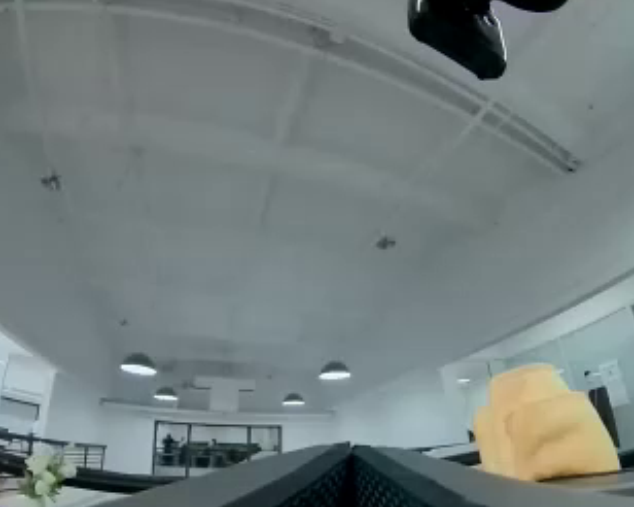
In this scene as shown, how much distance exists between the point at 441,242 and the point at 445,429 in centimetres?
281.6

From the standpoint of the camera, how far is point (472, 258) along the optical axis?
3.626 meters

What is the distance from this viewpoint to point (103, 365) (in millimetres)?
5702

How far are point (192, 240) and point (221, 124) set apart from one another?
1616 millimetres

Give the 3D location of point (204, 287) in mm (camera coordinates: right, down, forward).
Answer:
(-1672, 483, 4537)

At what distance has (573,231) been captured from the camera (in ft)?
8.147

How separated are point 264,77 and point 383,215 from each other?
6.240 ft

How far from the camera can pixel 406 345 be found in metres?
4.418

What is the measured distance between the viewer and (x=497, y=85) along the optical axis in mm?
2081

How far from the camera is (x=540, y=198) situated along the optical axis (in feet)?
9.550

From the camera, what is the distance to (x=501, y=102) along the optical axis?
2.185 metres

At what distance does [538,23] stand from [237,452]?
7.891m

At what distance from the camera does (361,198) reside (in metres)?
3.305

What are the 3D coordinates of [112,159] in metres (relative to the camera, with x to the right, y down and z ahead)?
(-2.033, -0.956, 2.843)

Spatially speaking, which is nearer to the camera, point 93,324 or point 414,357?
point 414,357

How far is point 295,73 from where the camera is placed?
7.601 ft

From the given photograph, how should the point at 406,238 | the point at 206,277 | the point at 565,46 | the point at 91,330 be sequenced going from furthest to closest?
the point at 91,330, the point at 206,277, the point at 406,238, the point at 565,46

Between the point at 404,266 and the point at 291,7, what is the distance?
3.348m

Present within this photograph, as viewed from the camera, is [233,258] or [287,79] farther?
[233,258]

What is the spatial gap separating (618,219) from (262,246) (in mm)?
3857

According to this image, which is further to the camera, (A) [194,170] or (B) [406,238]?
(B) [406,238]

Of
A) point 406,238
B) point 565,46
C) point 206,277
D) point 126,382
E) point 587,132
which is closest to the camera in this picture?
point 565,46

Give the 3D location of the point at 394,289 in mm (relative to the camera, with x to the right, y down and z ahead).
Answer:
(1182, 547, 4636)
